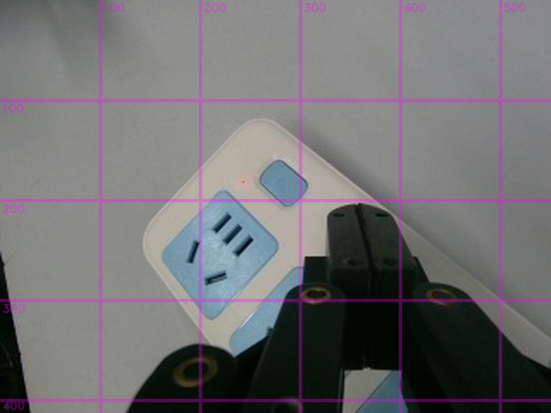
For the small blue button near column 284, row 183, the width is 11 millimetres.
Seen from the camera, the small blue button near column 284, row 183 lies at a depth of 131 millimetres.
